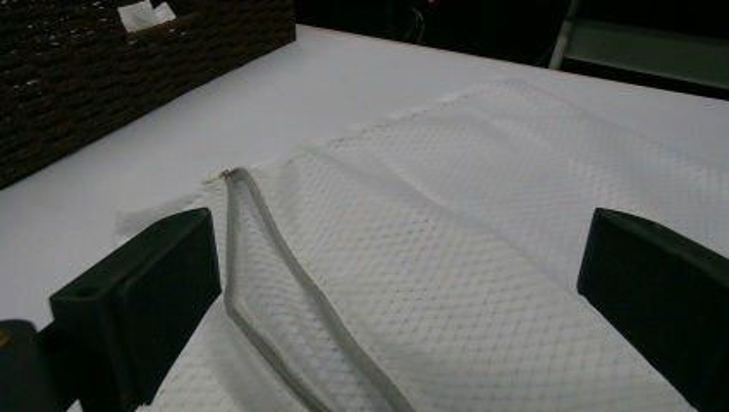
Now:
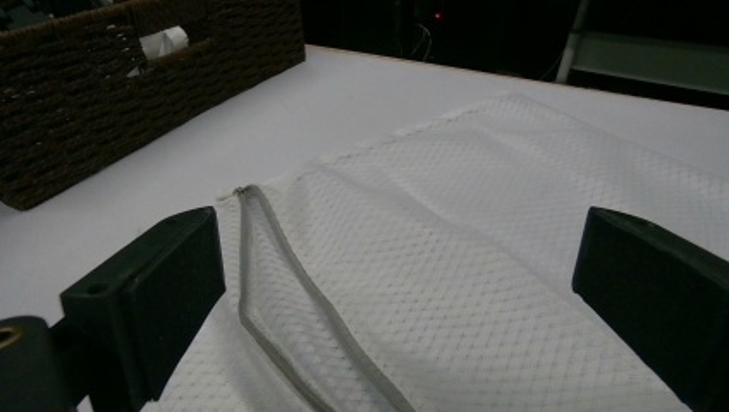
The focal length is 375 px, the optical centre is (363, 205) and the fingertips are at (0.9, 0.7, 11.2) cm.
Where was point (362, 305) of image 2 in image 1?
[355, 294]
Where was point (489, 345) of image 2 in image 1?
[487, 337]
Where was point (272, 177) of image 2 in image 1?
[261, 160]
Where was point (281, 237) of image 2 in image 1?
[270, 223]
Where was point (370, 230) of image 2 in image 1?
[364, 217]
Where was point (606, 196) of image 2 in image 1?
[605, 184]
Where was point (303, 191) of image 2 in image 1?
[294, 175]
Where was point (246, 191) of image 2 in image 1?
[234, 174]
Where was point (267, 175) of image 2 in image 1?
[256, 158]
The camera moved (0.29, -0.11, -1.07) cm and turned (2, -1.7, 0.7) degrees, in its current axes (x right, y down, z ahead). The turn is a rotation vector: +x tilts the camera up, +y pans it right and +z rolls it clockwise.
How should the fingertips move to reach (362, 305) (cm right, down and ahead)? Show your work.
In image 1: (355, 294)
Lens distortion: small
With the camera's turn undone = (355, 294) rotated by (-2, 1.7, -0.7) degrees = (367, 308)
Disparity in x = 367 - 362 = 5 px, too small to triangulate
Depth by eye ~ 20.7 cm
Right of the camera = (x - centre x) * depth / focal length = (362 - 363) * 20.7 / 375 = -0.1 cm
Down from the camera = (y - centre y) * depth / focal length = (305 - 205) * 20.7 / 375 = 5.5 cm
From the fingertips = (right, down, depth) - fingertips = (-0.1, 5.5, 20.7) - (0.9, 0.7, 11.2) = (-1.0, 4.8, 9.5) cm
Between the fingers? no
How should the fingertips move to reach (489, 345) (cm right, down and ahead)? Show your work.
In image 1: (487, 337)
Lens distortion: small
With the camera's turn undone = (487, 337) rotated by (-2, 1.7, -0.7) degrees = (503, 352)
Disparity in x = 503 - 489 = 14 px
Pixels from centre = 503 - 363 = 140 px
Depth = (focal length * move right - pixels from centre * move ahead) / disparity = (375 * 0.29 - 140 * (-1.07)) / 14 = (108.75 - (-149.8)) / 14 = 258.55 / 14 = 18.5 cm
Right of the camera = (x - centre x) * depth / focal length = (489 - 363) * 18.5 / 375 = 6.2 cm
Down from the camera = (y - centre y) * depth / focal length = (345 - 205) * 18.5 / 375 = 6.9 cm
From the fingertips = (right, down, depth) - fingertips = (6.2, 6.9, 18.5) - (0.9, 0.7, 11.2) = (5.3, 6.2, 7.3) cm
Between the fingers? no
